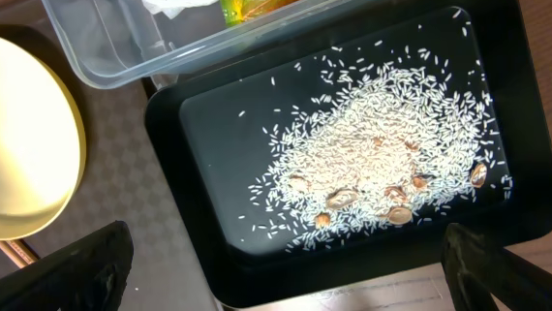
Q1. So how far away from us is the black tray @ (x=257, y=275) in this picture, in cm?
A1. 28.6 centimeters

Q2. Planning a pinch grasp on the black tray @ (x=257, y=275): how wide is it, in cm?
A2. 27.5 centimeters

